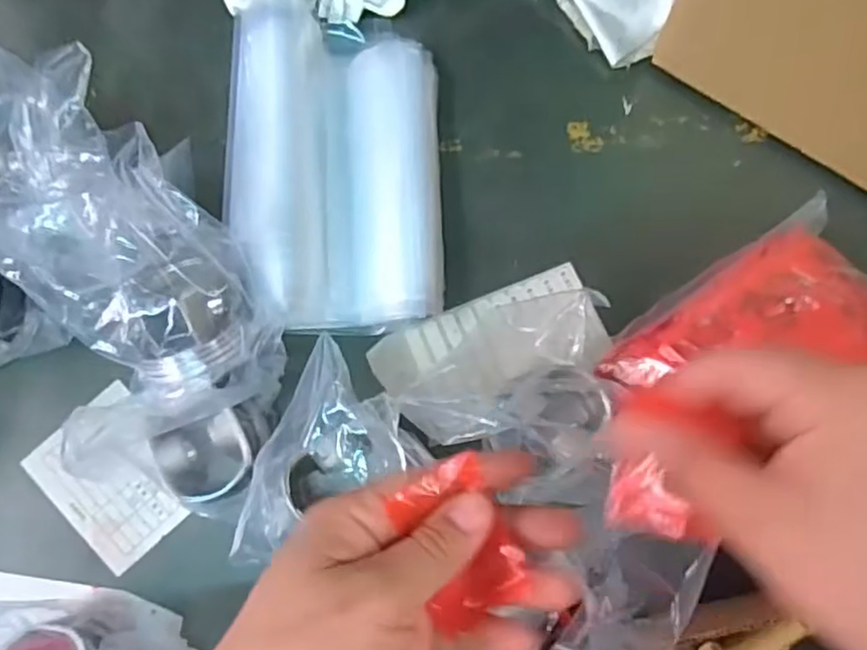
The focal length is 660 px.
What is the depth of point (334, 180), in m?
0.446
